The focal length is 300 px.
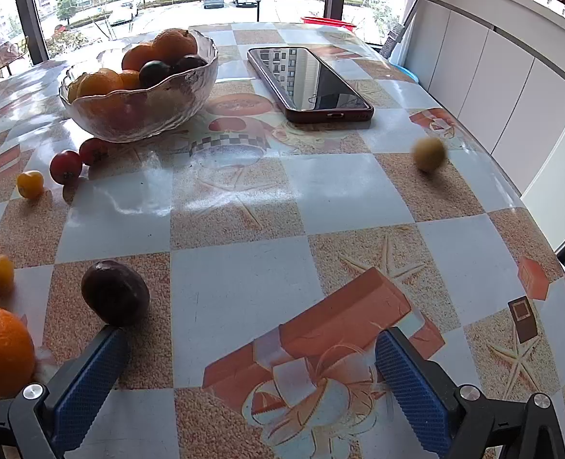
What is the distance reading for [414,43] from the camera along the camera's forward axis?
1.403 m

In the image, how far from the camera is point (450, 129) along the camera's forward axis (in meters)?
0.231

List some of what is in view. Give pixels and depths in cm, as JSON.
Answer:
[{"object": "bowl", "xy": [141, 97], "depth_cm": 14.9}, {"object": "dark fruit", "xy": [115, 292], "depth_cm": 9.7}, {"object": "table", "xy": [247, 290], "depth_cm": 12.5}]

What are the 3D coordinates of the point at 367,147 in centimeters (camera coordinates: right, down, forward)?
(6.1, -5.8, 19.9)

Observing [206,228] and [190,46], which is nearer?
[206,228]

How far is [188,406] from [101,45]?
0.539m

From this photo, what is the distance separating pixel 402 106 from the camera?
24.7 cm

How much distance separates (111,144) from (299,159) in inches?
5.32

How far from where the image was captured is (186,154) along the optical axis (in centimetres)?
17.9

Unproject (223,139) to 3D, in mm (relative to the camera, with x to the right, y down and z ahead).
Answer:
(-39, -61, 191)

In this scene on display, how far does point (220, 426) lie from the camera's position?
8.8 cm

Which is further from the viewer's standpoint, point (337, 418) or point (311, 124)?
point (311, 124)

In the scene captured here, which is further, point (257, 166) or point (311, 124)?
point (311, 124)

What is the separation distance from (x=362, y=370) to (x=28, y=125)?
0.350 meters

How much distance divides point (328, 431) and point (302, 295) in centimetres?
5.8

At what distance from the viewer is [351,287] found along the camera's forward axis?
0.130 m

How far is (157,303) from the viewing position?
116mm

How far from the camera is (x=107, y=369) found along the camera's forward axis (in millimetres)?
82
